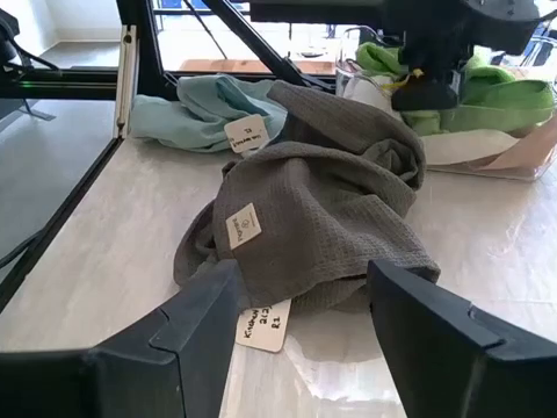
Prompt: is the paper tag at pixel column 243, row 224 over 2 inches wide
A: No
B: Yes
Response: A

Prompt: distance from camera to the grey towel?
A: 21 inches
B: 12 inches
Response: B

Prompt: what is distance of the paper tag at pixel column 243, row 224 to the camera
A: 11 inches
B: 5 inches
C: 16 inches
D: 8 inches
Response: A

